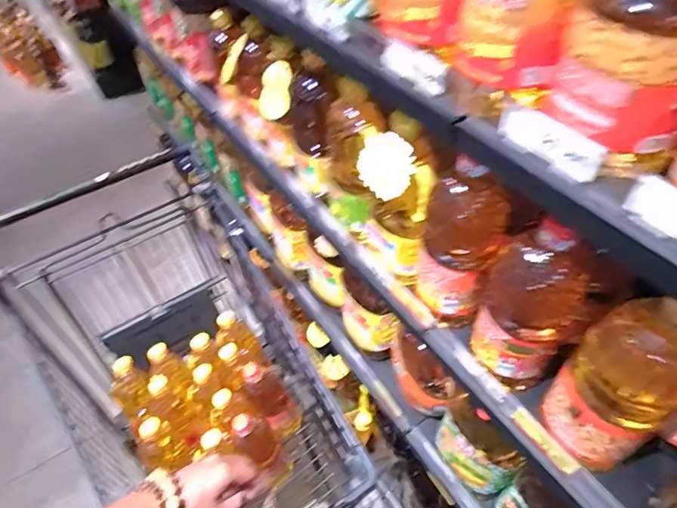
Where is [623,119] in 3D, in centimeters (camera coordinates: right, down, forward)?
(21.0, -9.9, 34.9)

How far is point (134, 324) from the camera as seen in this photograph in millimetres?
1097

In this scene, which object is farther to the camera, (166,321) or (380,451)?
(380,451)

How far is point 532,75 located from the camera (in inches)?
16.05

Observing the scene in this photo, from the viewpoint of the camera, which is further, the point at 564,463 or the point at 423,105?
the point at 564,463

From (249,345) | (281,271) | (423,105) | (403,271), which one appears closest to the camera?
(423,105)

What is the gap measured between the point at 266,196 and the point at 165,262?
97.6cm

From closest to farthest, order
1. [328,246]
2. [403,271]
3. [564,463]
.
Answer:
[564,463] → [403,271] → [328,246]

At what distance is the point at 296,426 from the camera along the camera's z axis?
1.129m

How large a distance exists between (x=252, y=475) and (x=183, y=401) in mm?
522

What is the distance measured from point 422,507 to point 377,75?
1.078 meters

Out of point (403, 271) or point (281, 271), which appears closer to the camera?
point (403, 271)

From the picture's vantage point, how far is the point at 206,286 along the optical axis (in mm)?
1149

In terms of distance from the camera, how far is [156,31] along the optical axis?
1.436m

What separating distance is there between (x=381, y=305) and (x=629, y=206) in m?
0.693

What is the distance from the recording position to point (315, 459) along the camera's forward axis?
1.099 meters

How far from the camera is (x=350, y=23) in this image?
0.566 metres

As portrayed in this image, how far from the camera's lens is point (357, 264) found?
0.854m

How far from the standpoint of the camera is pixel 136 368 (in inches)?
42.87

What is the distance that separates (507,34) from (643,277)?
365 mm

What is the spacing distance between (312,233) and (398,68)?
0.585 meters

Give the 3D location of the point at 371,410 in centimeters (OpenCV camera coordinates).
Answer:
(8.5, 40.4, 122.0)

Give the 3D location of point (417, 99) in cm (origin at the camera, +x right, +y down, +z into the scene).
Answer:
(8.7, -17.0, 52.1)
